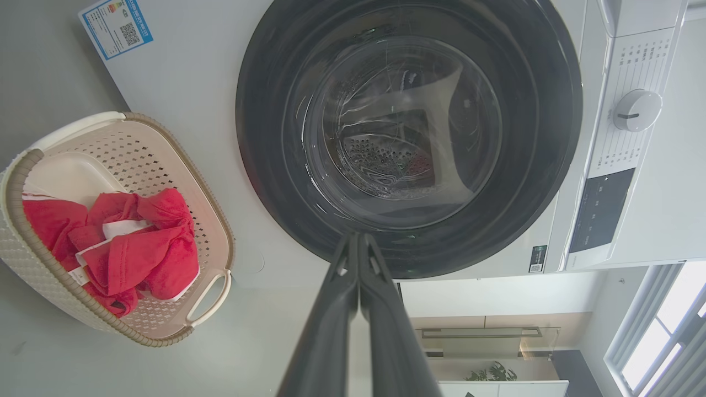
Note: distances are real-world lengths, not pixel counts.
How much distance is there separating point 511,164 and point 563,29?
0.164 metres

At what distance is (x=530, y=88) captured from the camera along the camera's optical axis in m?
0.315

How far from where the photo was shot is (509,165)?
371mm

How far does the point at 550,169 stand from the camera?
33.8cm

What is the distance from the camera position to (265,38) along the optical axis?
313mm

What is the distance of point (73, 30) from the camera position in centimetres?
36.4

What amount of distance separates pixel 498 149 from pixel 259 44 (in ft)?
1.118

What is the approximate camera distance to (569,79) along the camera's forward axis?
29.1cm

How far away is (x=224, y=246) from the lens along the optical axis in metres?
0.447

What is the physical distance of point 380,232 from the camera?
453mm

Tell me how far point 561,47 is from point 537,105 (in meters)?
0.065

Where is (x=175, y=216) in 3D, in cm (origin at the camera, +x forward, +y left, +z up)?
(34.3, 23.1, -2.5)

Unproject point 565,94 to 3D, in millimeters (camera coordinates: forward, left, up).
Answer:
(296, -237, 116)

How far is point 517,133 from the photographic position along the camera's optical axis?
350 millimetres

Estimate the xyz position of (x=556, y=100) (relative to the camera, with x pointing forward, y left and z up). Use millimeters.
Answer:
(306, -234, 113)
